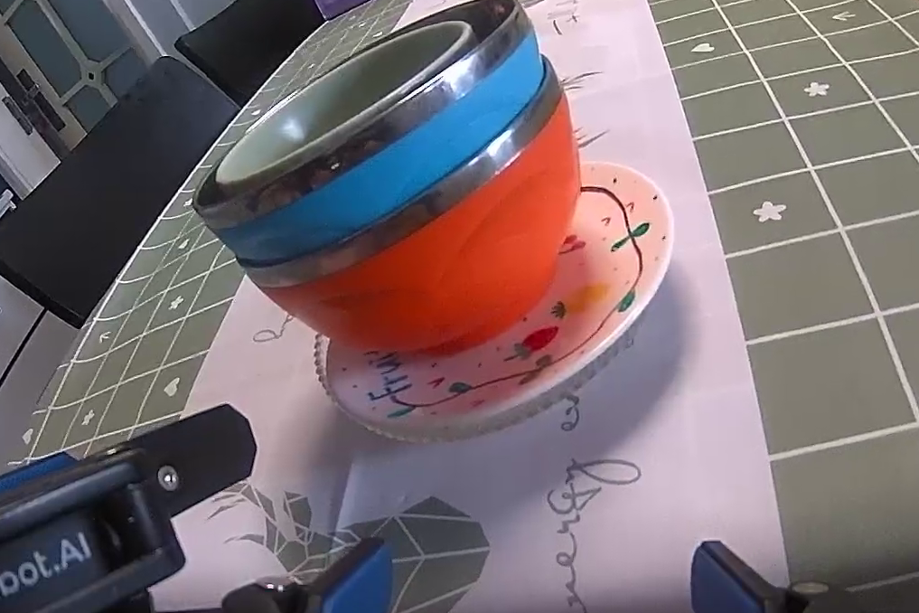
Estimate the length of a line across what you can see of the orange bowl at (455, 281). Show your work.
Physical size ≈ 9.5 cm
Opposite edges: (334, 340), (579, 181)
Size in the image = √((579 - 334)² + (340 - 181)²) = 292 px
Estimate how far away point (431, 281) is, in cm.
19.3
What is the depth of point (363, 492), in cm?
25.0
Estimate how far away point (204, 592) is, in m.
0.25
